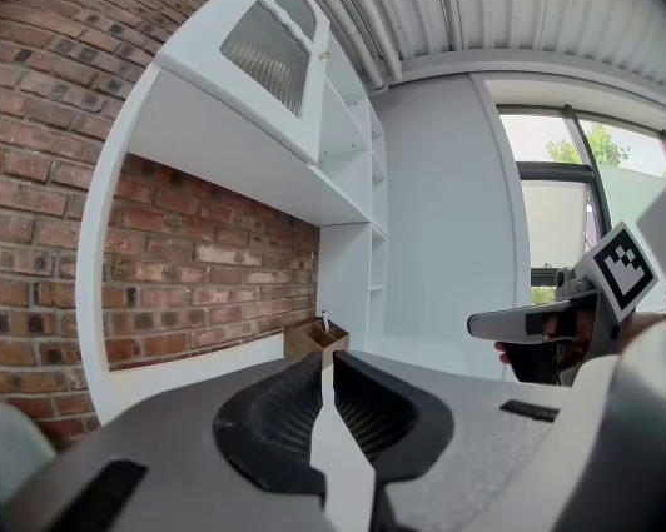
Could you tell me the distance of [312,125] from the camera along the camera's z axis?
0.308 meters

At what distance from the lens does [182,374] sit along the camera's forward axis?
0.330 m

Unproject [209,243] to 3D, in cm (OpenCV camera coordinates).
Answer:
(-33.6, -6.0, 45.6)

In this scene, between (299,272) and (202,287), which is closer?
(202,287)

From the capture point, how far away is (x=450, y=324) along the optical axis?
105.9cm

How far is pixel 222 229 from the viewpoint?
19.19 inches

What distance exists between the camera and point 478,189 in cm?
100.3

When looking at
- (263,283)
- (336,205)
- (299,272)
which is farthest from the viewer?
(299,272)

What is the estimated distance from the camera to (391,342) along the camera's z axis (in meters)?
0.848

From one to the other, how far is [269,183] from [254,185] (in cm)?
4.4

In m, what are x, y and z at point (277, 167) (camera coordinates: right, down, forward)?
(-0.111, -0.199, 0.343)

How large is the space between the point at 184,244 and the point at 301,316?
0.568 m

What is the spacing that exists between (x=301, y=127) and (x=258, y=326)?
603mm

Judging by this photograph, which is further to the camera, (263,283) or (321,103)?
(263,283)

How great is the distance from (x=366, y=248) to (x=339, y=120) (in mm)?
472

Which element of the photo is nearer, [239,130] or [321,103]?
[239,130]

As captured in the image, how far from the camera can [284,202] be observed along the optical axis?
541 millimetres

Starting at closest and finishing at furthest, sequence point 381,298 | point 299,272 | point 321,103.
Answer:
point 321,103 → point 299,272 → point 381,298

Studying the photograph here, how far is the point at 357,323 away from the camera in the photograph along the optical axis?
27.84 inches

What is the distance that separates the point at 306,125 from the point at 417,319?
47.63 inches

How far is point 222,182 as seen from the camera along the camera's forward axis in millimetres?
397

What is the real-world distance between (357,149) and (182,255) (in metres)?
0.746

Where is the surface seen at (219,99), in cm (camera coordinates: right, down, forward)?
(-13.9, -20.7, 16.3)
